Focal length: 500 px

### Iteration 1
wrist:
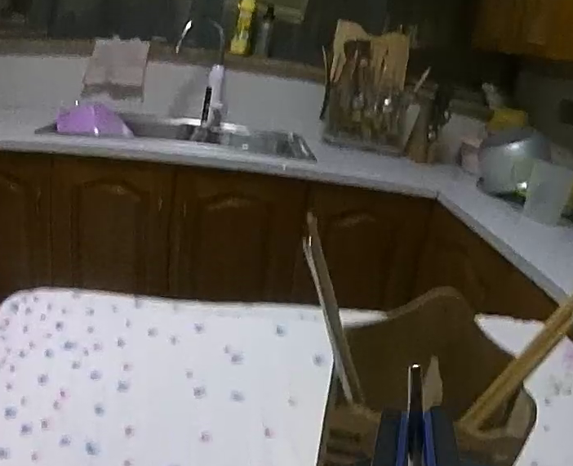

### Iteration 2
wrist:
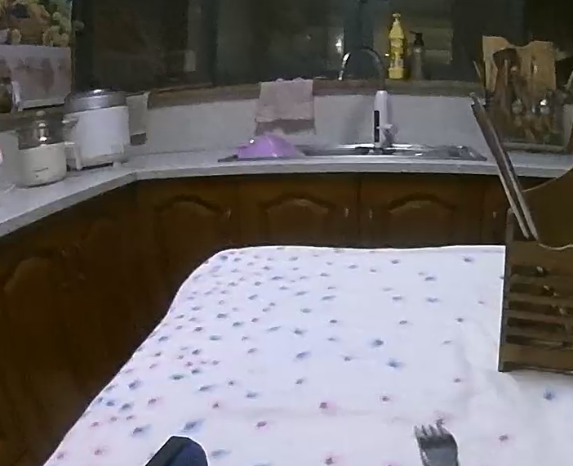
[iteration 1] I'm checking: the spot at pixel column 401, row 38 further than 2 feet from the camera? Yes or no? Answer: Yes
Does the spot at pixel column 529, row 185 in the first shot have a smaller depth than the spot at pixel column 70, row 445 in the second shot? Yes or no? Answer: No
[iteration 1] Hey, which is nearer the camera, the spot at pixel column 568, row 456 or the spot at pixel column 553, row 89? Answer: The spot at pixel column 568, row 456
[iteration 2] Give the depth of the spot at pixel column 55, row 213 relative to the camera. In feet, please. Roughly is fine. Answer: About 4 feet
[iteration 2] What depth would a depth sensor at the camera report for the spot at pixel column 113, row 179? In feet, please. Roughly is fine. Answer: About 5 feet
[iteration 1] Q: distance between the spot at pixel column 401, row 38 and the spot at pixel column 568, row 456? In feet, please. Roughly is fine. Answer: About 5 feet
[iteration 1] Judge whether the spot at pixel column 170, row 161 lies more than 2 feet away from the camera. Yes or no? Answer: Yes
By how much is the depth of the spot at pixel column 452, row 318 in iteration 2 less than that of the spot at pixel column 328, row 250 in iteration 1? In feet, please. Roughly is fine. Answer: 3 feet
